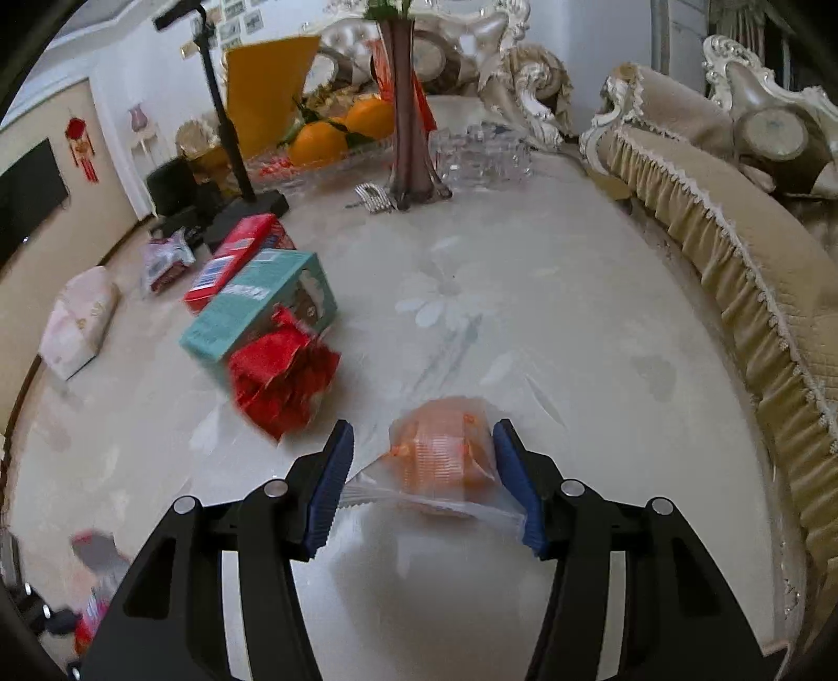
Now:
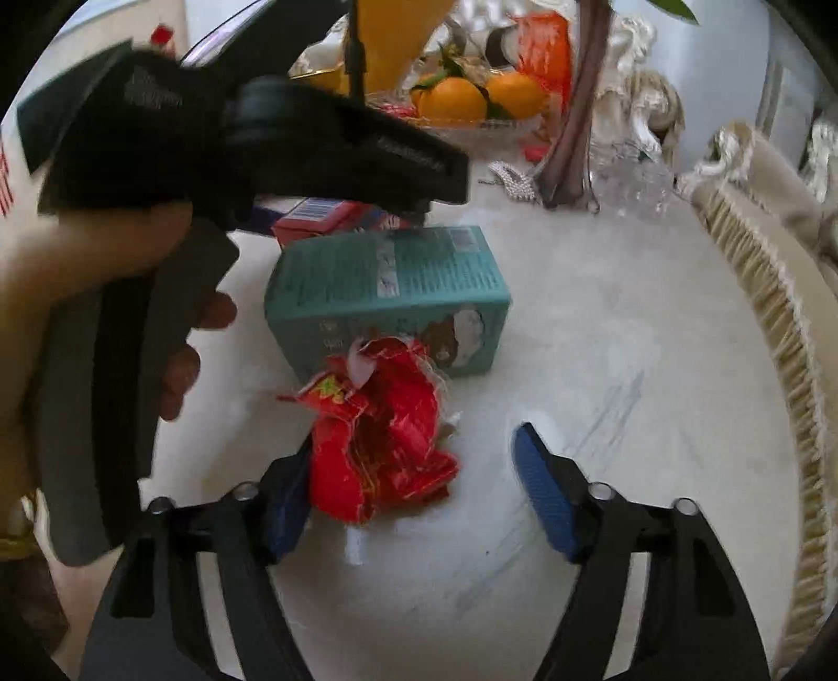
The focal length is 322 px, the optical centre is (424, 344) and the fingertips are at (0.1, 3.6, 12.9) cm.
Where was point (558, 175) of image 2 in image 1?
[405, 179]
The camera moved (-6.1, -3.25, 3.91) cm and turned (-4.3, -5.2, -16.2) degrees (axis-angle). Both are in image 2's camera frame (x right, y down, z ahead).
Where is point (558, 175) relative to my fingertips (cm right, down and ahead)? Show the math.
Same point in image 1: (405, 179)
Lens distortion: too large to triangulate
Estimated depth ≈ 25.2 cm
Right of the camera ≈ 12.5 cm
Down from the camera ≈ -15.8 cm
Offset = (right, down, depth) - fingertips = (12.5, -15.8, 25.2) - (0.1, 3.6, 12.9) = (12.4, -19.4, 12.3) cm
Between the fingers? no
